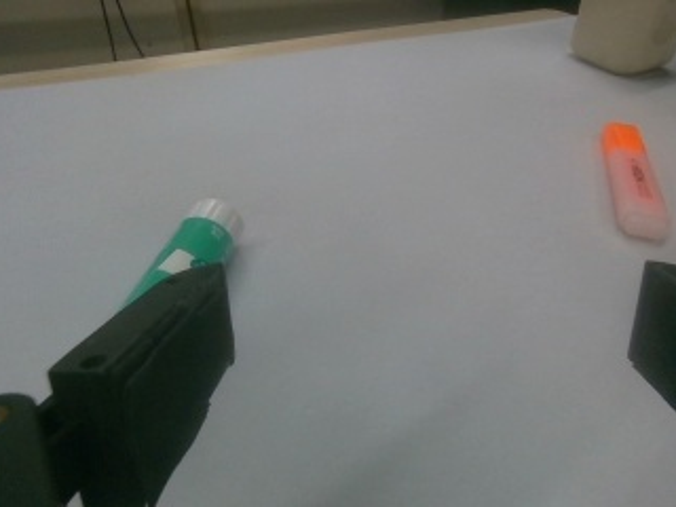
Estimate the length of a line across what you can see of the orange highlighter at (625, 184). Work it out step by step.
True span ≈ 2.8 cm
Edges: (610, 190), (654, 175)
Span in the image = √((654 - 610)² + (190 - 175)²) = 46 px
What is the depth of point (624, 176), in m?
0.269
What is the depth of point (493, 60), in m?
0.439
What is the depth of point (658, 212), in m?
0.243
